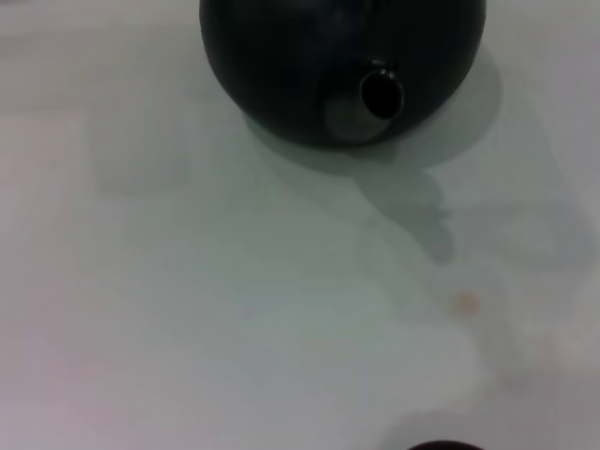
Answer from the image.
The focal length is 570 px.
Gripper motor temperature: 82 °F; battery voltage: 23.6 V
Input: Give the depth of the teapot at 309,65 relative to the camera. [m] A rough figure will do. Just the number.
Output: 0.22
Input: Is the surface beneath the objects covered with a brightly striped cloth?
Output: No, the surface is pale and has no stripes.
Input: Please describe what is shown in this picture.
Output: The picture shows part of a dark, rounded vessel with a short spout, resting on a pale surface marked by soft shadows and a small brownish spot, with the edge of another dark object visible at the bottom.
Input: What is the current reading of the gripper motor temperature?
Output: 82 °F
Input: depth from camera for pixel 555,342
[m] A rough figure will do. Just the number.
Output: 0.23
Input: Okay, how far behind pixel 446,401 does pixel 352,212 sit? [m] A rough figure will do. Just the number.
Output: 0.05
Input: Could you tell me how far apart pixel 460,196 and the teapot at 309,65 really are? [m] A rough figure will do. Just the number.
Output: 0.10
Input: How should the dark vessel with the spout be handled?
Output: It should be gripped securely and kept level, as it may contain liquid.
